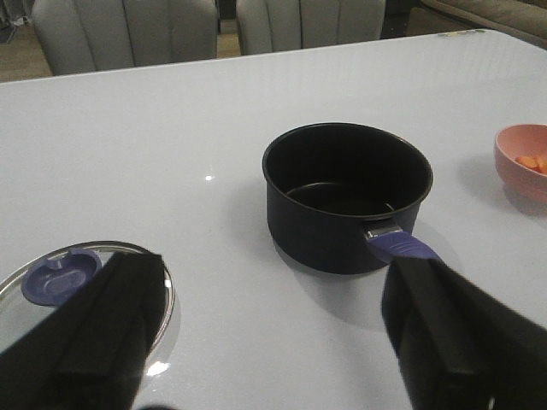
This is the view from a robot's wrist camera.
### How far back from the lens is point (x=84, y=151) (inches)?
Roughly 23.4 in from the viewpoint.

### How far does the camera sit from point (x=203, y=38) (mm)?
Maybe 1192 mm.

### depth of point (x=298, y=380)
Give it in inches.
Estimated at 13.1 in.

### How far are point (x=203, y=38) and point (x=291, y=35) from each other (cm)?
Around 29.0 cm, point to point.

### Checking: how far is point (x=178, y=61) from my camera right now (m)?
Close to 1.248 m.

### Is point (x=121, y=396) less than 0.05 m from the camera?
No.

